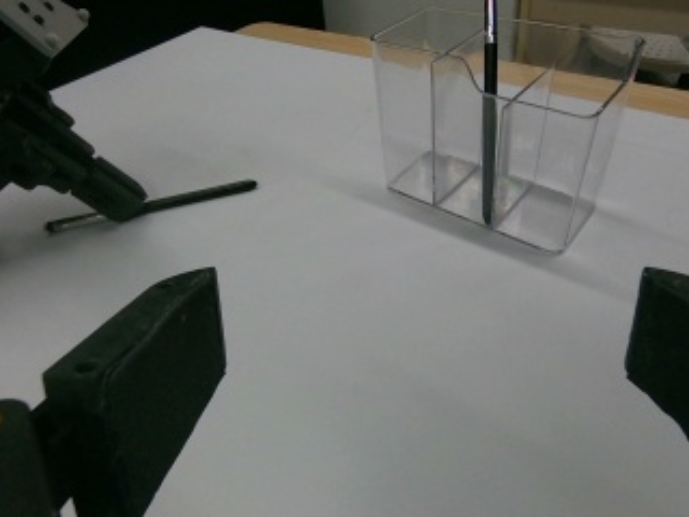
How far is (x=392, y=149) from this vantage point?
293 mm

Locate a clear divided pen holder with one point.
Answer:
[498,119]

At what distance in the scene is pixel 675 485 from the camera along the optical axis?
16.3cm

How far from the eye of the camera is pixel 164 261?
0.298 meters

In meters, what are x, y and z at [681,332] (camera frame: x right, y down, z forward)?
(0.061, 0.013, 0.079)

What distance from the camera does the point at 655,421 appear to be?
0.594 ft

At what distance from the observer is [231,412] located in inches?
8.44

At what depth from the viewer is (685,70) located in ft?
4.888

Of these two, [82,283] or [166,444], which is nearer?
[166,444]

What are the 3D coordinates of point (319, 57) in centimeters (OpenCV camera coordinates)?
(-2.6, -22.1, 51.6)

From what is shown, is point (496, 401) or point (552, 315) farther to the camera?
point (552, 315)

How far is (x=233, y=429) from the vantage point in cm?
20.8

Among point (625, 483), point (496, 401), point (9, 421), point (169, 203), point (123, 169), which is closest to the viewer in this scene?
point (9, 421)

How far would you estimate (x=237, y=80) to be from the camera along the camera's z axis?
0.495 metres

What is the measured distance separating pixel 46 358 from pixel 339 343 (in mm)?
154

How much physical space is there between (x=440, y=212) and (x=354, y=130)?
130 mm

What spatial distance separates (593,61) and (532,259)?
10.8 cm

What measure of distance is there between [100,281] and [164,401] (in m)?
0.249
